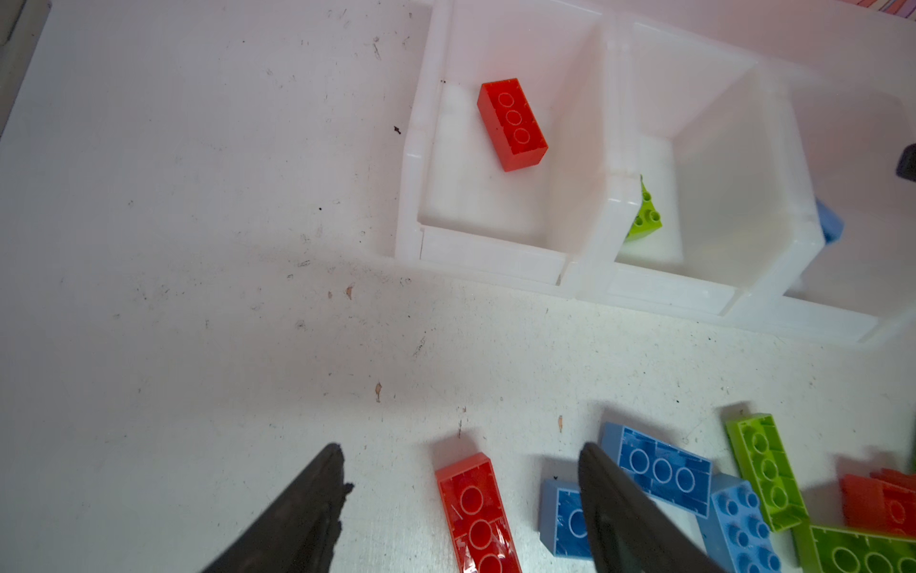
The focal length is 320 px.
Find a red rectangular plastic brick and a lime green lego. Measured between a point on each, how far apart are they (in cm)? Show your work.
Red rectangular plastic brick: pixel (510, 122), depth ≈ 24.7 cm
Lime green lego: pixel (755, 440), depth ≈ 23.2 cm
Difference in the image plane ≈ 28.3 cm
Depth difference = 24.7 − 23.2 = 1.5 cm
Distance = √(difference in the image plane² + depth difference²) = √(28.3² + 1.5²) = 28.3 cm
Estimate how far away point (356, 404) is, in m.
0.20
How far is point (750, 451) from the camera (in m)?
0.23
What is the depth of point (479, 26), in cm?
23.1
